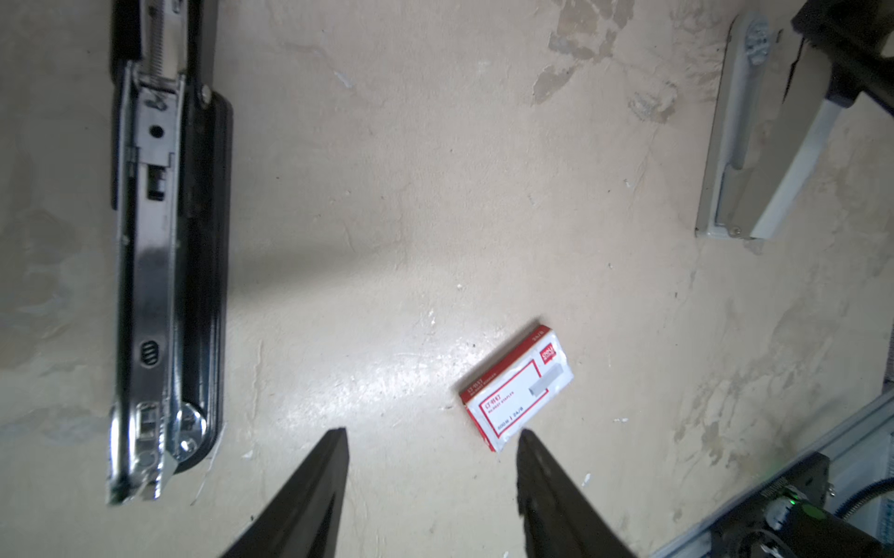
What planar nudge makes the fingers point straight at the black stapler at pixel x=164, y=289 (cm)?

left by 9.0 centimetres / up by 3.4 centimetres

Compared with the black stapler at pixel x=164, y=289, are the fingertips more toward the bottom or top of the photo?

bottom

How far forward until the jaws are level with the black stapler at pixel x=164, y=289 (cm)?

3.3 centimetres

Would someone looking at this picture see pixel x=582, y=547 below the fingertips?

yes

